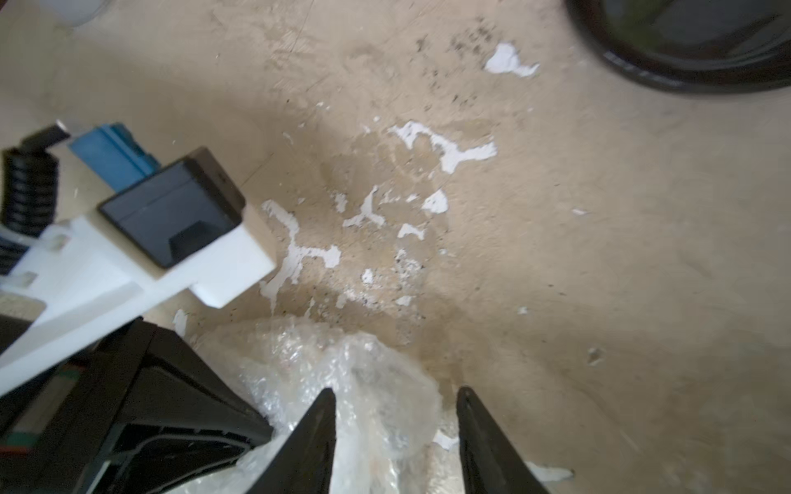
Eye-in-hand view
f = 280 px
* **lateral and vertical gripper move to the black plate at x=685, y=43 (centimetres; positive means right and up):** (+15.6, +11.3)
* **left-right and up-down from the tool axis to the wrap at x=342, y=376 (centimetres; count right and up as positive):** (-2.7, -2.9)
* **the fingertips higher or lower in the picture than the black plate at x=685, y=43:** lower
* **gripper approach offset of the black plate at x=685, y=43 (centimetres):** 11.8
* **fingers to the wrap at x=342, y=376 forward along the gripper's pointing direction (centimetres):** 3.5
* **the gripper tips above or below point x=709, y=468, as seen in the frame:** above
